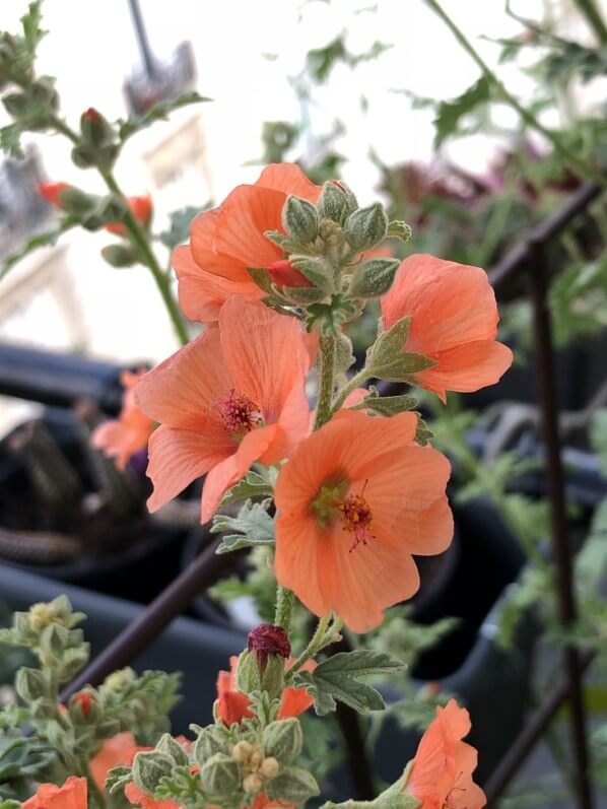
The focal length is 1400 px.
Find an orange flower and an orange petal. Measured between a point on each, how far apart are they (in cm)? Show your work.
Orange flower: pixel (225, 402), depth: about 24.5 cm
Orange petal: pixel (263, 353), depth: about 23.6 cm
Offset in the image plane: about 1.1 cm
Depth offset = 24.5 - 23.6 = 0.9 cm
Distance = sqrt(offset in the image plane^2 + depth offset^2) = sqrt(1.1^2 + 0.9^2) = 1.4 cm
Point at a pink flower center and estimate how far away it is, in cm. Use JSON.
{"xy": [356, 519], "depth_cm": 23.9}
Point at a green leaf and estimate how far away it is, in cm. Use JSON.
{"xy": [348, 680], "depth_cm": 24.4}
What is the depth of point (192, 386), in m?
0.243
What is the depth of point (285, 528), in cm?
22.7
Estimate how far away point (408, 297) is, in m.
0.249
